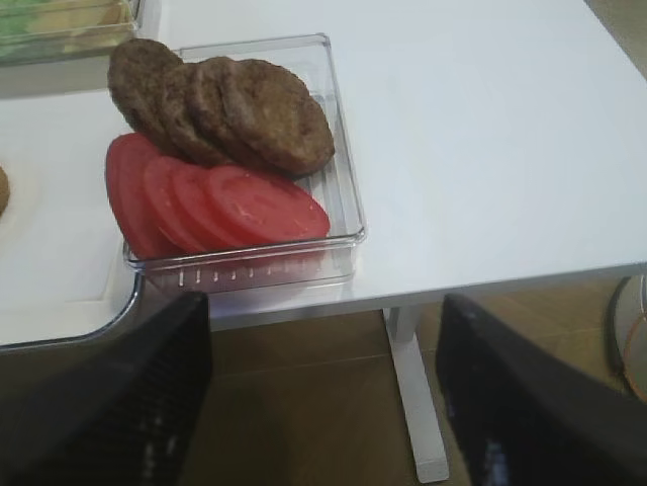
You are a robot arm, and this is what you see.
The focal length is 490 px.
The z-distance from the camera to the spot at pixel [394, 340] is 1029 millimetres.
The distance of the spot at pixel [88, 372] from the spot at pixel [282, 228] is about 209 millimetres.
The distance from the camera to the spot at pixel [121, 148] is 269 millimetres.
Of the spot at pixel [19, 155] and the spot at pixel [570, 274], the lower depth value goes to the spot at pixel [570, 274].
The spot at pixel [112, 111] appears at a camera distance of 402 millimetres.
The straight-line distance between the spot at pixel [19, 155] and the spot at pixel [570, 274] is 400 millimetres.
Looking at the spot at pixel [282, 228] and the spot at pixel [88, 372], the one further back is the spot at pixel [282, 228].
